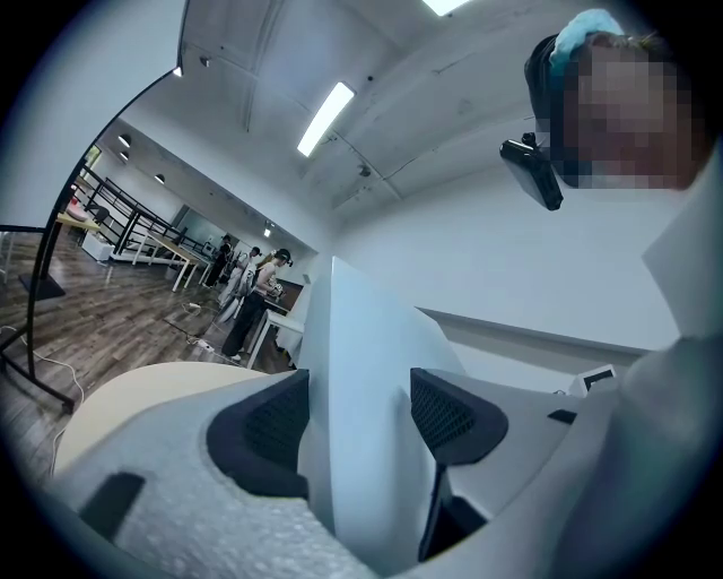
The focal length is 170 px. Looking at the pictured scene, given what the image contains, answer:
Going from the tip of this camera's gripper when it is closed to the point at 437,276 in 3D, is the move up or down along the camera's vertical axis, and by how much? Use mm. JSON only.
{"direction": "up", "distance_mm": 139}

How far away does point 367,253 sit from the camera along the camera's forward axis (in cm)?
227.1

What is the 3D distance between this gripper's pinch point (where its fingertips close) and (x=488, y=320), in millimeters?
1067

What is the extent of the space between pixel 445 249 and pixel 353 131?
1.996m

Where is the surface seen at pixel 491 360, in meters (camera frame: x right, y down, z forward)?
(0.794, 0.443, 0.838)

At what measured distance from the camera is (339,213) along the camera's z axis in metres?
3.518

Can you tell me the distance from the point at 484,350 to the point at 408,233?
139.3 centimetres

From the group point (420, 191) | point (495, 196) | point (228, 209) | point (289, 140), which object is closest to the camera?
point (495, 196)

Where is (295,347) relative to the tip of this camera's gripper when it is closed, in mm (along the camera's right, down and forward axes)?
(-1134, 992, 2632)

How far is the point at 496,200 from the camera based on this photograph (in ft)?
3.787

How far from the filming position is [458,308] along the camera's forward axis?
1046mm

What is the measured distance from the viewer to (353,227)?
3.164m

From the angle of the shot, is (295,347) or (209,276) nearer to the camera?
(295,347)

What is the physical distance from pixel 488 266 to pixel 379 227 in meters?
1.693

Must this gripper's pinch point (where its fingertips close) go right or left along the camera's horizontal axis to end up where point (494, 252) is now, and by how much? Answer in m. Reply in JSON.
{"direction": "right", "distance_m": 0.932}

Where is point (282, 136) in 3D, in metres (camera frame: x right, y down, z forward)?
(-1.415, -2.748, 2.338)

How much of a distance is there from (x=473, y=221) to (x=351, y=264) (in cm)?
164.9

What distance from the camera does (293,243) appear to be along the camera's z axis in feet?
15.130

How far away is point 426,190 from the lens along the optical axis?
200.2cm

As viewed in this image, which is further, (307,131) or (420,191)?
(420,191)

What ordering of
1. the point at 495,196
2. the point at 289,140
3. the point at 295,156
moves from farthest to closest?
the point at 295,156, the point at 289,140, the point at 495,196

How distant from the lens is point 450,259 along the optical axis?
50.30 inches

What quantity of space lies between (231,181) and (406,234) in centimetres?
312.3

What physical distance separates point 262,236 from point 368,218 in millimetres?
3268

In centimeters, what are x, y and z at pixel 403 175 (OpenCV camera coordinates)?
(56.5, -146.6, 197.9)

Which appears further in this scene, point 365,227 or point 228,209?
point 228,209

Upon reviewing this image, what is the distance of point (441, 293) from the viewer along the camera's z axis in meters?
1.197
